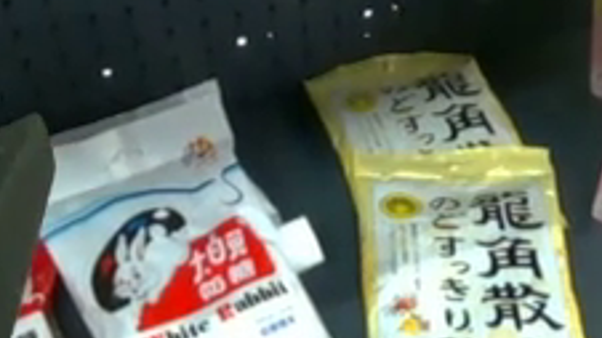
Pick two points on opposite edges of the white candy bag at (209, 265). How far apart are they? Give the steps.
Real size ≈ 12.4 cm
Endpoints: (88, 326), (281, 230)
Size in the image = √((281 − 88)² + (326 − 230)²) = 216 px
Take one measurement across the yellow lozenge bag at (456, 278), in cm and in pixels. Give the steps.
Real size ≈ 12.3 cm
Endpoints: (364, 284), (569, 272)
Size in the image = √((569 − 364)² + (284 − 272)²) = 205 px
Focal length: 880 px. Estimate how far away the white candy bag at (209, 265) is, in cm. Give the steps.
Distance = focal length × real size ÷ size in the image = 880 × 12.4 ÷ 216 = 50.5 cm
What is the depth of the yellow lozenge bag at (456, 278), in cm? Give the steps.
Distance = focal length × real size ÷ size in the image = 880 × 12.3 ÷ 205 = 52.8 cm
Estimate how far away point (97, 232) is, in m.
0.52
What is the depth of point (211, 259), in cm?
51.0
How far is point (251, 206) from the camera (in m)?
0.53
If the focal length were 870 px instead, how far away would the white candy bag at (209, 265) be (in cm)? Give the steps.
Distance = focal length × real size ÷ size in the image = 870 × 12.4 ÷ 216 = 49.9 cm
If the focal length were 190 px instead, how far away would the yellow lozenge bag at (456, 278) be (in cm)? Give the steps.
Distance = focal length × real size ÷ size in the image = 190 × 12.3 ÷ 205 = 11.4 cm
